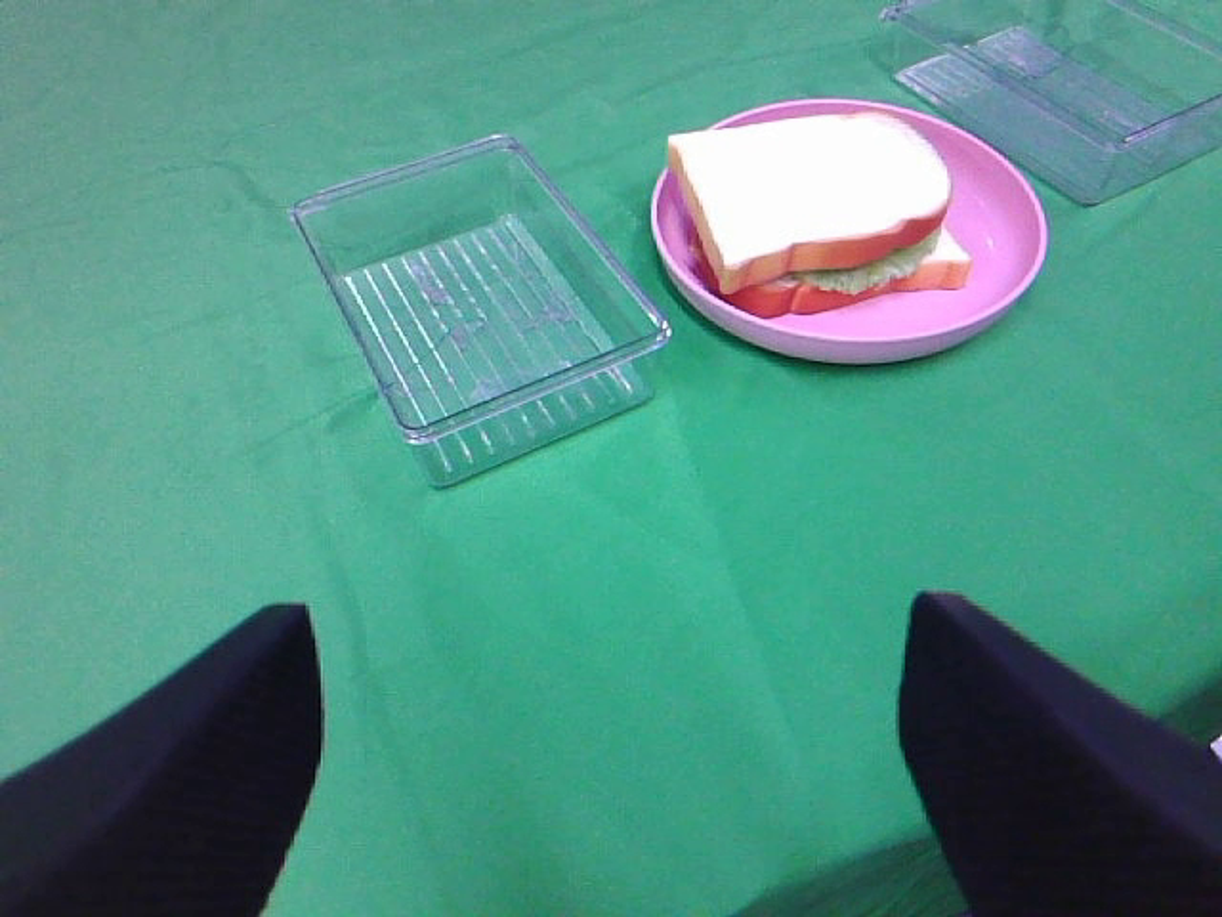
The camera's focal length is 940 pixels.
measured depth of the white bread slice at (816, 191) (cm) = 49.1
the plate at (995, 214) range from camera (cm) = 53.8
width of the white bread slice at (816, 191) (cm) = 13.5
